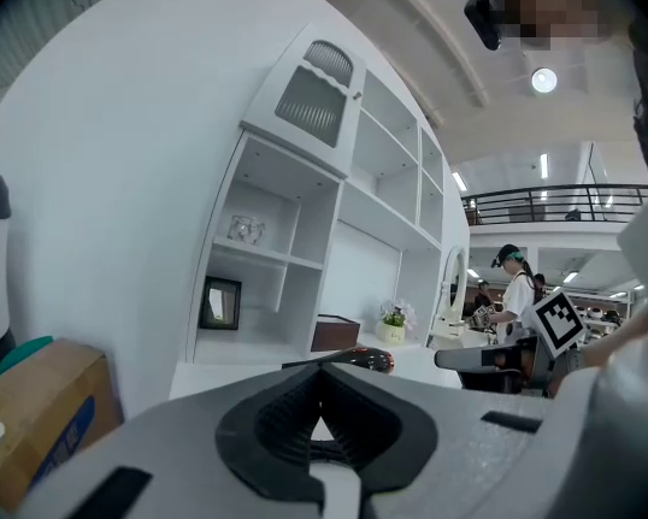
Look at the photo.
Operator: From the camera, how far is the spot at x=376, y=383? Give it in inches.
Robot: 3 in
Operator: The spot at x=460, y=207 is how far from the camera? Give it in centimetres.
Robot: 196 cm
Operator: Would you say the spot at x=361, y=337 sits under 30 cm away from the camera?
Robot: nope
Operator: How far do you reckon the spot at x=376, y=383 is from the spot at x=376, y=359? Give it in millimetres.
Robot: 311 mm
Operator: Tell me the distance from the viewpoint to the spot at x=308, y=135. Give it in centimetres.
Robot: 41 cm
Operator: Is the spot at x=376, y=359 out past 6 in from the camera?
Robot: yep
